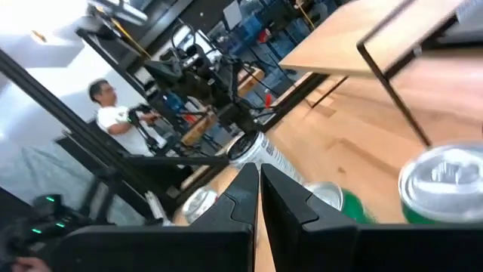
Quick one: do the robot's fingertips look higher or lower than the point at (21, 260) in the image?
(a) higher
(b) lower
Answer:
(a)
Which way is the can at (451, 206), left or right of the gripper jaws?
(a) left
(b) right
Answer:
(b)
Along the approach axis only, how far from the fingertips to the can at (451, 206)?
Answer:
1.5 cm
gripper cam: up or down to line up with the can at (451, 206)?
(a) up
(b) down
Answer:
(b)
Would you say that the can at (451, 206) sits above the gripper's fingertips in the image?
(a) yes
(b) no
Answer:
(b)
